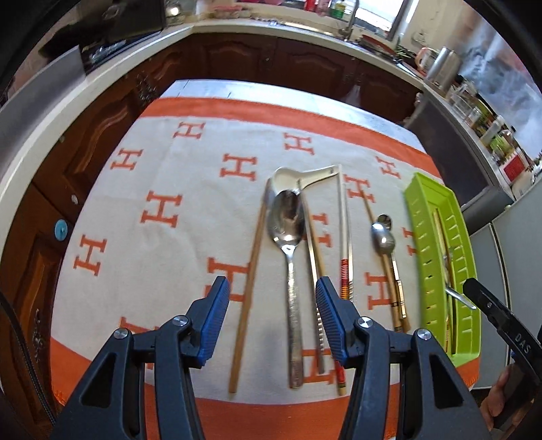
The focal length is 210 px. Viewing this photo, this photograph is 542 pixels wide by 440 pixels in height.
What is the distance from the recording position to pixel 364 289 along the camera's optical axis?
214 mm

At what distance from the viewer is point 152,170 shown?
24.0 centimetres

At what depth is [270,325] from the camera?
18.3 cm

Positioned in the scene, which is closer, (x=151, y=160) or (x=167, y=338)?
(x=167, y=338)

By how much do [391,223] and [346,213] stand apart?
6.9cm

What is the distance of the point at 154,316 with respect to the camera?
165mm

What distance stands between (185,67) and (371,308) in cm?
97.7

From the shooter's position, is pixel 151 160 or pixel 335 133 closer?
pixel 151 160

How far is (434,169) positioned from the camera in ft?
1.25

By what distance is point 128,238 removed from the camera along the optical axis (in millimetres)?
194

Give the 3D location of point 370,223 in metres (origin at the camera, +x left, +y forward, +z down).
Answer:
(-0.136, 0.259, -0.009)

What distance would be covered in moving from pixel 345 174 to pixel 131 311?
32.9 cm

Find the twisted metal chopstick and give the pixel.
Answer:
[318,325]

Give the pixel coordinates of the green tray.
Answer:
(466, 270)

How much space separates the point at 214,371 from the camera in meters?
0.15

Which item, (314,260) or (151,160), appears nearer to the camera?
(314,260)

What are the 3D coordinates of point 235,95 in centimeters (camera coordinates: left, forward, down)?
(7.2, 36.2, -27.9)

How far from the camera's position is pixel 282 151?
292 millimetres

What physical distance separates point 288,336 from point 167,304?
0.12 metres
